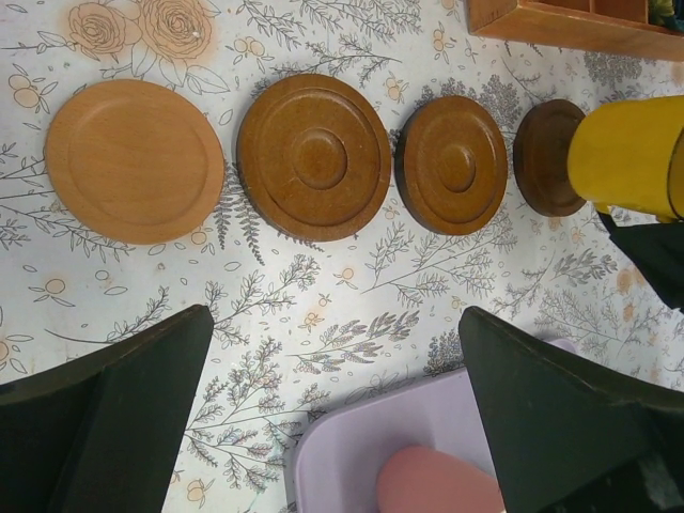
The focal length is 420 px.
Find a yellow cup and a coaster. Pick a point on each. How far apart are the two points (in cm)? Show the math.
Yellow cup: pixel (625, 157), depth ≈ 30.2 cm
Coaster: pixel (314, 155), depth ≈ 27.8 cm
Gap across the image ≈ 22.7 cm
Depth gap = 30.2 - 27.8 = 2.4 cm
Distance = √(gap across the image² + depth gap²) = √(22.7² + 2.4²) = 22.8 cm
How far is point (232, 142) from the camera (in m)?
0.256
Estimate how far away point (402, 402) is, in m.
0.326
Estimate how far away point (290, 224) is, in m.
0.265
